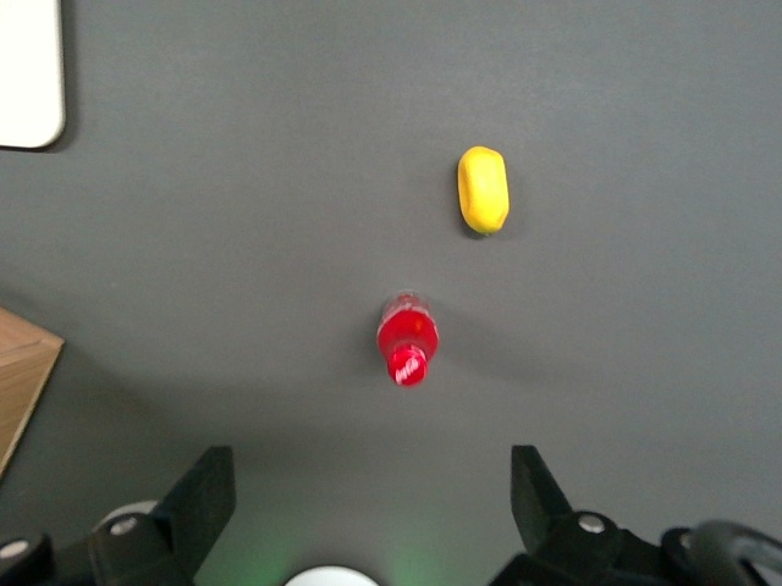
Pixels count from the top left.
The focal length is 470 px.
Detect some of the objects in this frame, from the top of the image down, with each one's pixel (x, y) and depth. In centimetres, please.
1. white tray: [32, 111]; 47.0 cm
2. yellow toy fruit: [484, 195]; 44.1 cm
3. red bottle: [407, 331]; 36.0 cm
4. wooden box: [28, 353]; 46.4 cm

